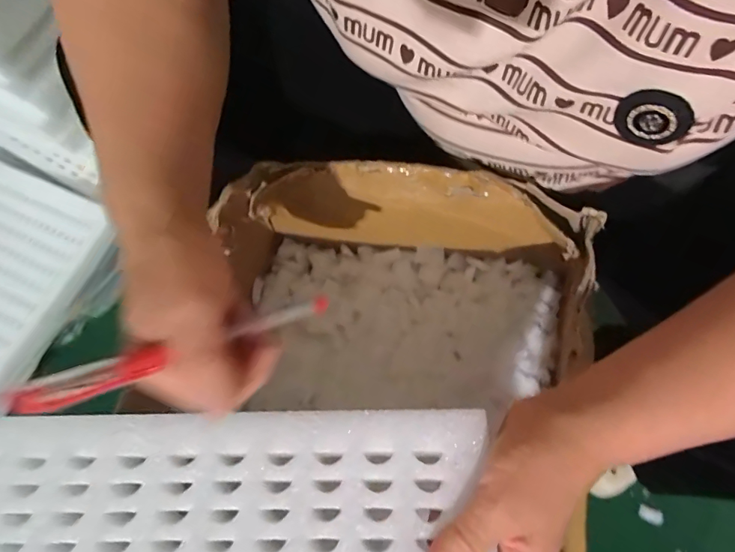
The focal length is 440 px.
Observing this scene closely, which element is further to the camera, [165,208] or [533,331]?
[533,331]

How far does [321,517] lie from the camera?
256 mm

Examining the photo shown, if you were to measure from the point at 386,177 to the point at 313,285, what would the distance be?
0.154 meters

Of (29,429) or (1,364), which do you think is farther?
(1,364)

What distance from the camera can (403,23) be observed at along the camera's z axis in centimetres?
22.9

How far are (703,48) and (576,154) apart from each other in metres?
0.098

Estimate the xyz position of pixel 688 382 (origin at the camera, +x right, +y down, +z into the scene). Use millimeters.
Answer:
(169, 56, 215)

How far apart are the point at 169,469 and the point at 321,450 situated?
0.302ft

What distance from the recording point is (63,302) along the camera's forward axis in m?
0.724

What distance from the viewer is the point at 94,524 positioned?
26.8 centimetres

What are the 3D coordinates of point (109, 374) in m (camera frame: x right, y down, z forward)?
(-0.115, 0.045, 0.209)

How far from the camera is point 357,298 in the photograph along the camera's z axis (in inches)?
18.01

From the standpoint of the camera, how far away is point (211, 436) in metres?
0.280

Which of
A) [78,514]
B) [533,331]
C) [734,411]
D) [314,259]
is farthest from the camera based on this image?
[314,259]

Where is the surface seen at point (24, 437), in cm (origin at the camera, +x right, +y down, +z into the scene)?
(-21.3, 10.1, 29.6)

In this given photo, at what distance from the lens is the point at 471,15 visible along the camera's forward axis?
0.666 feet

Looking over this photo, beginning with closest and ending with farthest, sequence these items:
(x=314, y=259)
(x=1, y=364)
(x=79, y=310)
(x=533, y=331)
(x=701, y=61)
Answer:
(x=701, y=61) < (x=533, y=331) < (x=314, y=259) < (x=1, y=364) < (x=79, y=310)

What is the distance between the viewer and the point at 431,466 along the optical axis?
25.7 centimetres

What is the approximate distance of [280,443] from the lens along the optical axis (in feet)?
0.902

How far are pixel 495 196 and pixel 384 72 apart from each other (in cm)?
14.5

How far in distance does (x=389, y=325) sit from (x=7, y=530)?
0.996ft

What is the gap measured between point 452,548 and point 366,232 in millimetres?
293

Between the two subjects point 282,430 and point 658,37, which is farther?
point 282,430
